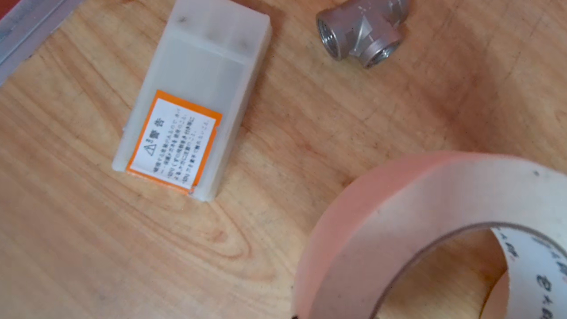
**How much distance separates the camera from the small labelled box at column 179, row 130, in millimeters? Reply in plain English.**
Depth: 148 mm.

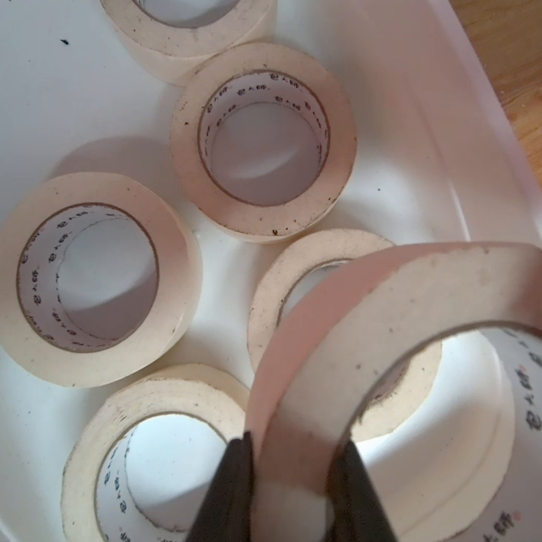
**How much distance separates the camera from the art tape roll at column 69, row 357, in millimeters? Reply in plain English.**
Depth: 203 mm.

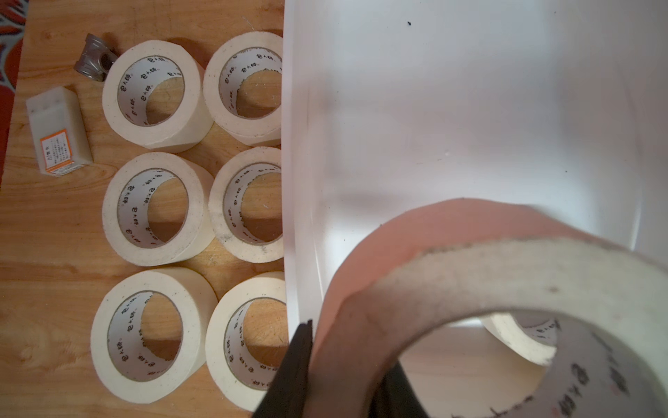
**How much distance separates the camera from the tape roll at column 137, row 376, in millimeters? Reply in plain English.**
Depth: 235 mm.

